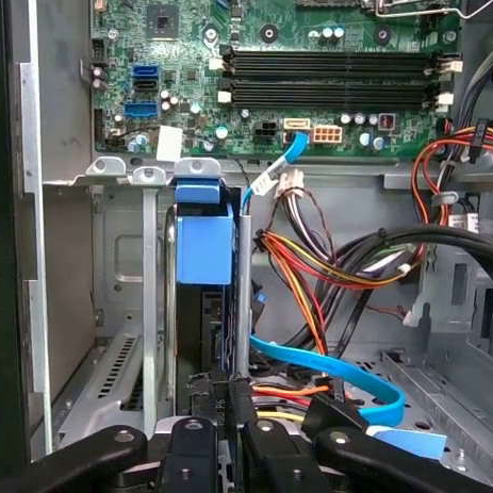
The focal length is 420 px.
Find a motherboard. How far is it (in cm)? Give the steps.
Position in the image: (226, 67)
Opposite edges: (91, 70), (459, 70)
Span in the image = 459 - 91 = 368 px
Physical span ≈ 23.7 cm
Depth = focal length · physical span / span in the image = 420 · 23.7 / 368 = 27.0 cm
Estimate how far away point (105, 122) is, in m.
0.293
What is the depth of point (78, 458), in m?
0.095
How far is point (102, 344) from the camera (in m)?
0.320
